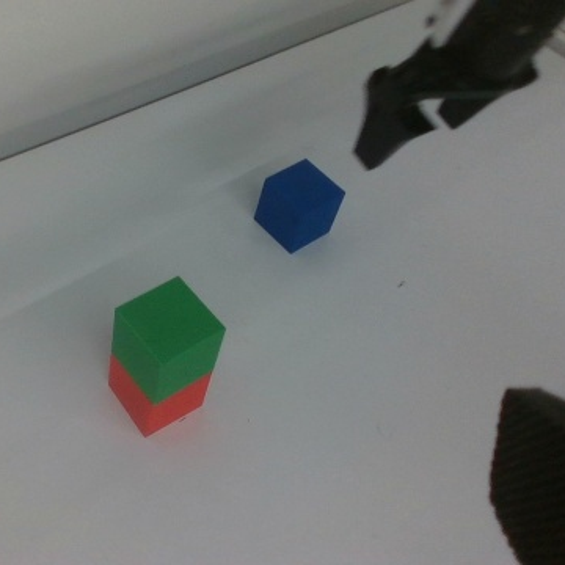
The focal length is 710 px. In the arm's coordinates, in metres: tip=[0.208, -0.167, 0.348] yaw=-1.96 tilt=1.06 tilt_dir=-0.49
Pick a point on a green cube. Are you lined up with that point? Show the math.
Green cube: at (168, 328)
Going straight down, the gripper lands: below the picture
Error right in the picture ≈ 0.025 m
Error up in the picture ≈ 0.194 m
Picture right, in the arm's axes = (cos(yaw), sin(yaw)) = (cos(-1.96), sin(-1.96)) = (-0.379, -0.925)
Picture up, in the arm's axes = (-sin(yaw), cos(yaw)) = (0.925, -0.379)
Move = error right × picture right + error up × picture up = 0.025 × (-0.379, -0.925) + 0.194 × (0.925, -0.379) = (0.170, -0.097) m
Goal = tip + move = (0.208, -0.167) + (0.170, -0.097) = (0.378, -0.264) m
Distance to move = √(0.170² + (-0.097)²) = 0.196 m
Lined up (within 0.02 m)? 0.196 ≥ 0.02, so no
